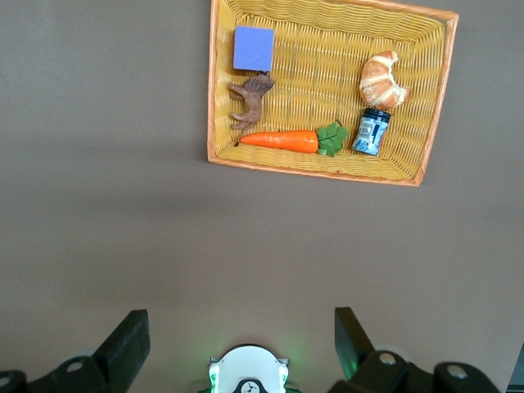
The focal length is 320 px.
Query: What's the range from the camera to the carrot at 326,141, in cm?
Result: About 57.5 centimetres
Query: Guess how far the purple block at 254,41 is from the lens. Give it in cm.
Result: About 49.1 centimetres
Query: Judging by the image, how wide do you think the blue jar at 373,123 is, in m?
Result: About 0.043 metres
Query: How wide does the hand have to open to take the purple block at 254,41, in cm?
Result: About 6.0 centimetres
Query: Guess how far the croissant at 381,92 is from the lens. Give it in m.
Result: About 0.543 metres
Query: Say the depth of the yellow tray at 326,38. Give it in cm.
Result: About 55.5 centimetres
